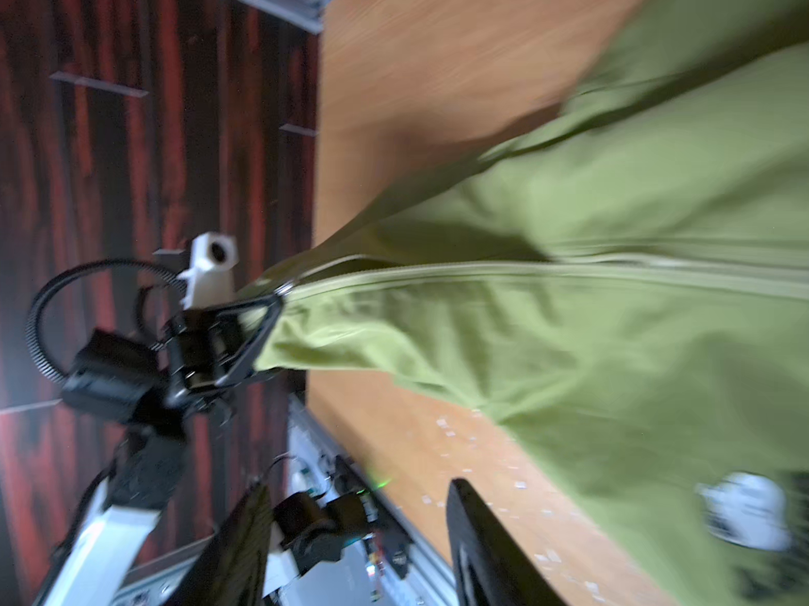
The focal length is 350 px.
If I push the white chest logo from its left side, will it move toward the centre or away from the centre of the photo?
1: toward the centre 2: away from the centre
=> 2
Nudging the white chest logo so it sits nearer the image's vertical centre line means moving it which way, right or left?
1: right 2: left
=> 2
